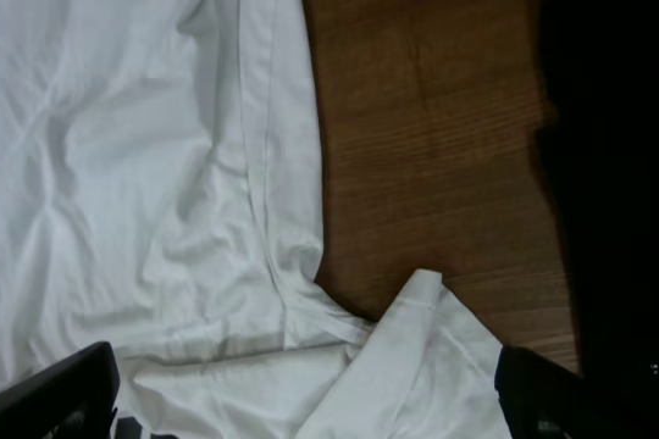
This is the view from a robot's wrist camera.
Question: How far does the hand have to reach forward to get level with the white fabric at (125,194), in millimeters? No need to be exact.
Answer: 205 millimeters

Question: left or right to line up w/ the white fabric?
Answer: Left

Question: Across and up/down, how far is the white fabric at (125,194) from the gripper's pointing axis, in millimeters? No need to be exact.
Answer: 144 millimeters to the left, then 36 millimeters down

